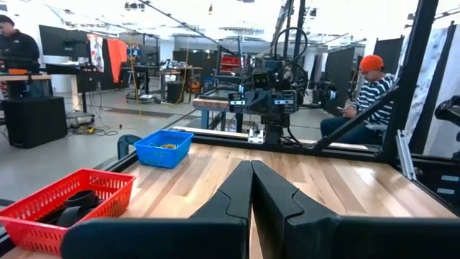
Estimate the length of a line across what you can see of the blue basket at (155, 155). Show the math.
Physical size: about 14.5 cm
Edges: (134, 144), (188, 151)
Size in pixels = sqrt((188 - 134)^2 + (151 - 144)^2) = 54 px
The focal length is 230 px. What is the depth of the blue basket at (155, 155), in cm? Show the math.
Distance from the camera = focal length * physical size / size in pixels = 230 * 14.5 / 54 = 61.8 cm
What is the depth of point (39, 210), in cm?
34.4
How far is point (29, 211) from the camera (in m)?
0.33
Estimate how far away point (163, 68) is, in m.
4.92
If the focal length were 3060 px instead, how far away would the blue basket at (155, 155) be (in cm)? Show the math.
Distance from the camera = focal length * physical size / size in pixels = 3060 * 14.5 / 54 = 821.7 cm
